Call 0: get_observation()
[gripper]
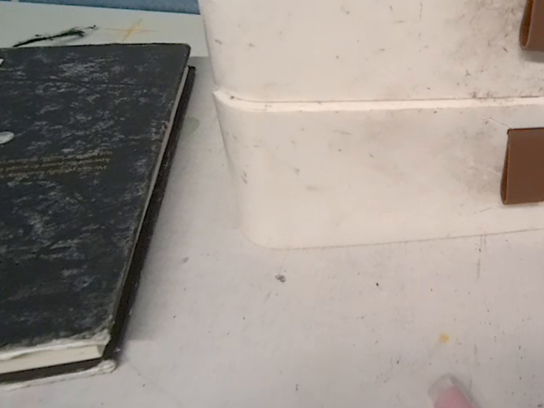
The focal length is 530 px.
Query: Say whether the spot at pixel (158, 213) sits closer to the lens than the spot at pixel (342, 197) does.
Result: no
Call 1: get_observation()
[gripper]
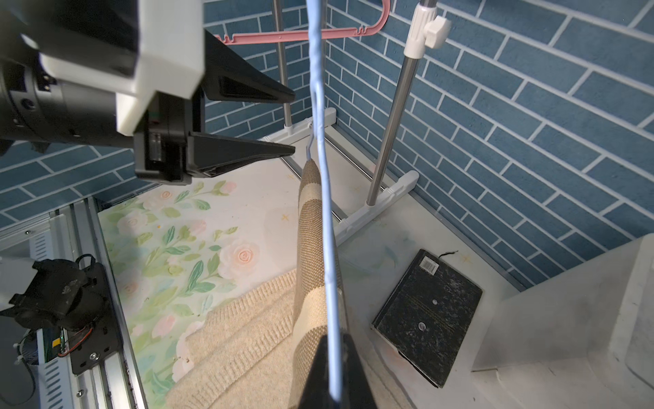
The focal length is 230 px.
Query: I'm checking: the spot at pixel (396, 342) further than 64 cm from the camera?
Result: no
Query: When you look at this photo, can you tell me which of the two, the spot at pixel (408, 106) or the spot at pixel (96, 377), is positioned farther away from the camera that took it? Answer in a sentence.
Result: The spot at pixel (408, 106) is farther.
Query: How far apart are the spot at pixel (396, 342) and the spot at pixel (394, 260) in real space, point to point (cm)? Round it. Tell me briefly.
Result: Somewhere around 17 cm.
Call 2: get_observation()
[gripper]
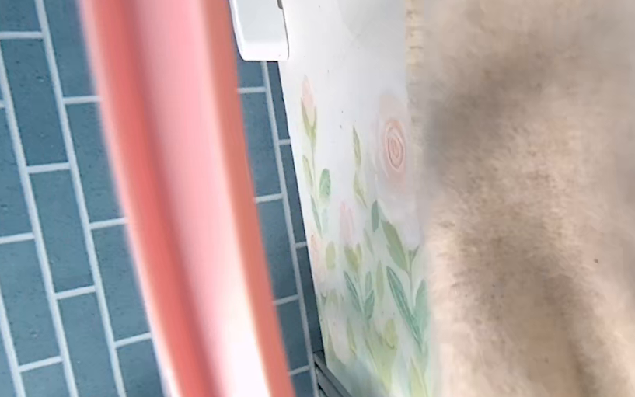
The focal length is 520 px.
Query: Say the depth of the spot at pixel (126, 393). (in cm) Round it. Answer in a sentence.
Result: I'd say 69 cm.
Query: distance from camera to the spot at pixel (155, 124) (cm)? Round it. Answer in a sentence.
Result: Its depth is about 8 cm.
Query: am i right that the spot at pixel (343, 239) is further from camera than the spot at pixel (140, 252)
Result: yes
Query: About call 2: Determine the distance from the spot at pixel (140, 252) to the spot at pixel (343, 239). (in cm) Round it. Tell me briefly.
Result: 41 cm or so.
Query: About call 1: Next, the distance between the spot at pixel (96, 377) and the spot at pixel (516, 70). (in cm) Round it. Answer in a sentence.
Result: The distance is about 88 cm.
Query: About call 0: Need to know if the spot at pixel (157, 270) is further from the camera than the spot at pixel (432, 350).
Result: yes
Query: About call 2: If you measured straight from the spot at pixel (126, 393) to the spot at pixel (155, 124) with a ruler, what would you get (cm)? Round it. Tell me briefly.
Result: Around 67 cm, point to point.
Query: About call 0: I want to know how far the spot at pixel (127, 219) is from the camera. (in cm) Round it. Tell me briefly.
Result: 28 cm from the camera.
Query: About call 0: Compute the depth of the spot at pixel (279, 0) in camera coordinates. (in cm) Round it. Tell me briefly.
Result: Approximately 20 cm.
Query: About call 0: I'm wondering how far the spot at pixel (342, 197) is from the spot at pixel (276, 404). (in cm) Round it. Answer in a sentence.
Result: My estimate is 8 cm.
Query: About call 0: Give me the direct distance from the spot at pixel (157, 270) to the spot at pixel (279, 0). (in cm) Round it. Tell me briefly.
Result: approx 13 cm
